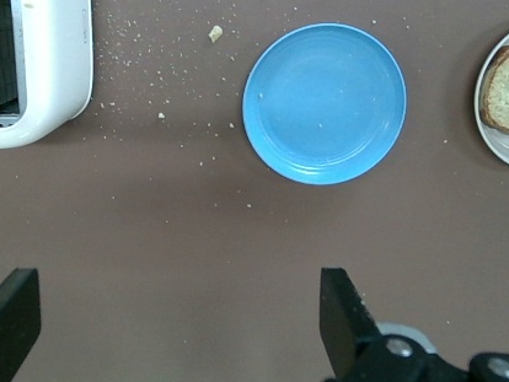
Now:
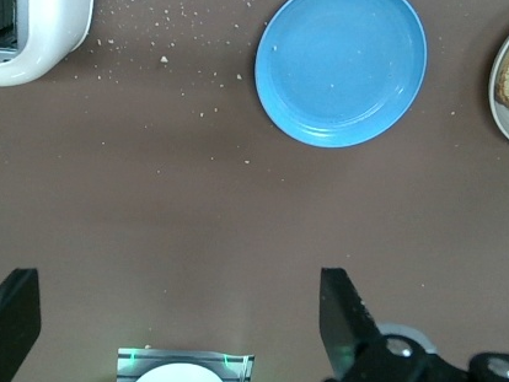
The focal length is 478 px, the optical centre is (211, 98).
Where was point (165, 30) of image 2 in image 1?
[159, 89]
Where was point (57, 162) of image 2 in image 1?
[73, 219]
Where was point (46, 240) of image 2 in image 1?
[68, 295]
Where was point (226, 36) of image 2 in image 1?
[215, 89]
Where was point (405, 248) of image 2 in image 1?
[421, 283]
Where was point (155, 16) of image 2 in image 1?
[149, 77]
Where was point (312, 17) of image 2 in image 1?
[292, 64]
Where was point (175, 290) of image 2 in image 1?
[195, 340]
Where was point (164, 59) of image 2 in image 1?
[161, 115]
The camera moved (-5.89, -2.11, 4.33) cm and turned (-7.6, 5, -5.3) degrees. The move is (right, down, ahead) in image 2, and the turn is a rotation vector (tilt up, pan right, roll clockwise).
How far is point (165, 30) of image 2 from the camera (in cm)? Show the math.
Same point in image 1: (159, 89)
Lens distortion: small
Corrected for the turn = (159, 89) rotated by (7.6, -5, 5.3) degrees = (119, 18)
Parallax in x = 119 − 165 = -46 px
Pixels from centre = 119 − 211 = -92 px
Depth = (focal length × move right − pixels from centre × move ahead) ÷ parallax = (478 × (-5.89) − (-92) × 4.33) ÷ (-46) = (-2815.42 − (-398.36)) ÷ (-46) = -2417.06 ÷ (-46) = 52.5 cm
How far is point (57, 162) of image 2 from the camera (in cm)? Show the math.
Same point in image 1: (73, 219)
Lens distortion: small
Corrected for the turn = (73, 219) rotated by (7.6, -5, 5.3) degrees = (22, 141)
Parallax in x = 22 − 57 = -35 px
Pixels from centre = 22 − 211 = -189 px
Depth = (focal length × move right − pixels from centre × move ahead) ÷ parallax = (478 × (-5.89) − (-189) × 4.33) ÷ (-35) = (-2815.42 − (-818.37)) ÷ (-35) = -1997.05 ÷ (-35) = 57.1 cm
